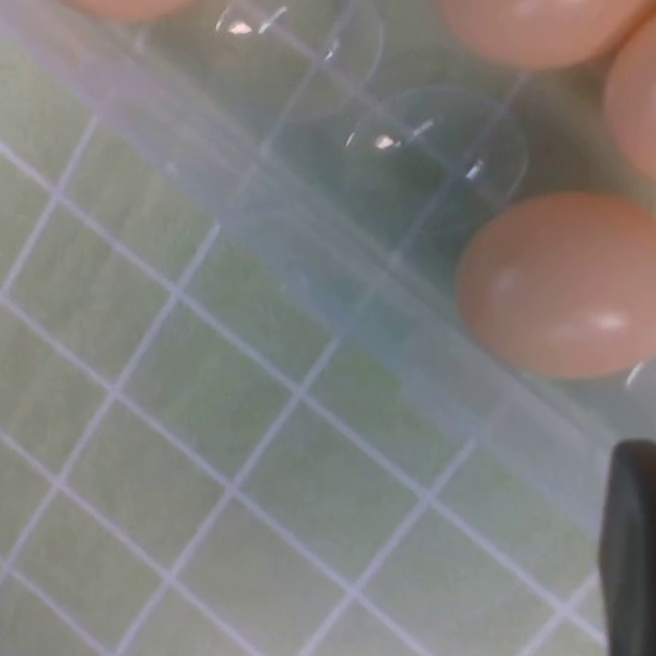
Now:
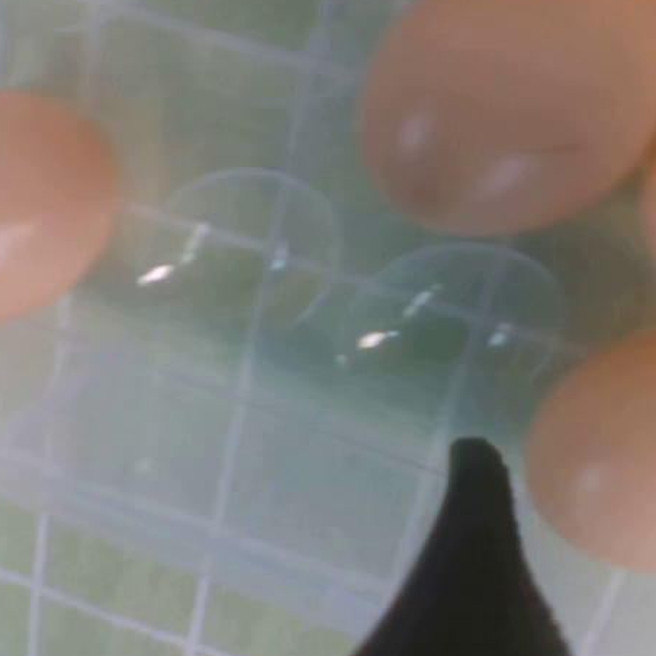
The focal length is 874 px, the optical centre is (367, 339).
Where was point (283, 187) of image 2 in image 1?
[349, 10]
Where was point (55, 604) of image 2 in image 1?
[11, 318]
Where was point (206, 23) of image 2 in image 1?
out of view
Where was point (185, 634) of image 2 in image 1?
[113, 380]
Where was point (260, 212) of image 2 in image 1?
[323, 25]
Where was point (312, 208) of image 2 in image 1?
[365, 34]
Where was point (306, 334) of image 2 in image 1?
[320, 138]
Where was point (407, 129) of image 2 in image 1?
out of view
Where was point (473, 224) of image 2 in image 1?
[491, 34]
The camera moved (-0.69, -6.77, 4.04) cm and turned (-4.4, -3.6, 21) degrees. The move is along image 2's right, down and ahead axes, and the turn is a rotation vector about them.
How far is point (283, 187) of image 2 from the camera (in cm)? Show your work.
Match in image 1: (349, 10)
Lens distortion: small
Without the rotation = (349, 10) rotated by (4.4, 3.6, -21) degrees = (271, -47)
Shift in y = -47 − 187 = -234 px
Pixels from centre = -47 − 339 = -386 px
Depth = (focal length × move down − pixels from centre × move ahead) / shift = (874 × (-6.77) − (-386) × 4.04) / (-234) = (-5916.98 − (-1559.44)) / (-234) = -4357.54 / (-234) = 18.6 cm
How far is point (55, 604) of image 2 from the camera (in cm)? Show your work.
Match in image 1: (11, 318)
Lens distortion: small
Without the rotation = (11, 318) rotated by (4.4, 3.6, -21) degrees = (76, 370)
Shift in y = 370 − 604 = -234 px
Pixels from centre = 370 − 339 = 31 px
Depth = (focal length × move down − pixels from centre × move ahead) / shift = (874 × (-6.77) − 31 × 4.04) / (-234) = (-5916.98 − 125.24) / (-234) = -6042.22 / (-234) = 25.8 cm
